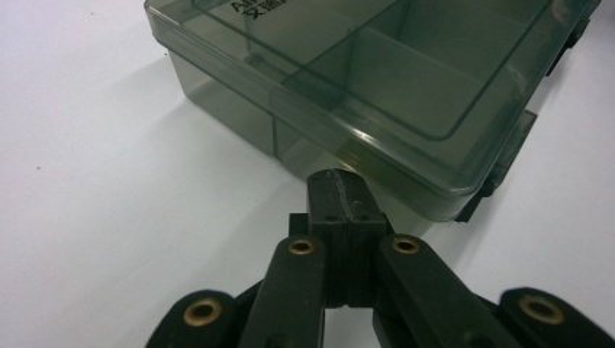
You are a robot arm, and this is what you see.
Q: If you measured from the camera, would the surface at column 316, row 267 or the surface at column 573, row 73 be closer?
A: the surface at column 316, row 267
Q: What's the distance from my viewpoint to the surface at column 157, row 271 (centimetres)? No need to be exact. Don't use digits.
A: eleven centimetres
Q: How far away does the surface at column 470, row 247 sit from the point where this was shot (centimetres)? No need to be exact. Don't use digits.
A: twelve centimetres
